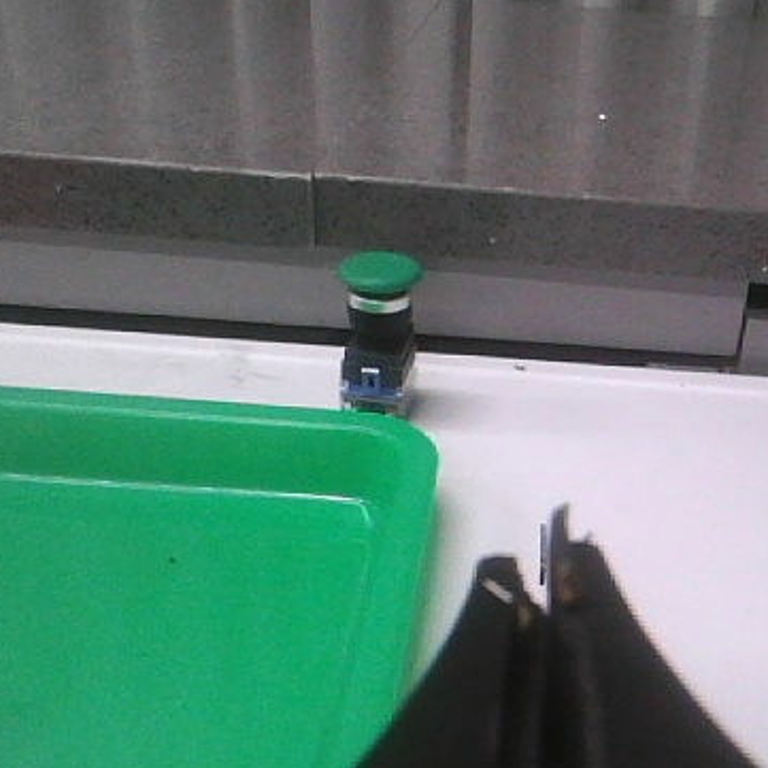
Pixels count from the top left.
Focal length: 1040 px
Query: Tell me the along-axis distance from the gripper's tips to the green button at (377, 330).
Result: 34.1 cm
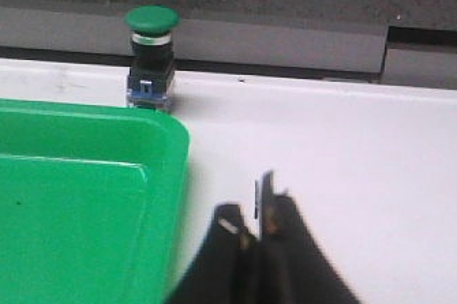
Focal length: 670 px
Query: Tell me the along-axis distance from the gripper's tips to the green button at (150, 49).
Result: 34.0 cm
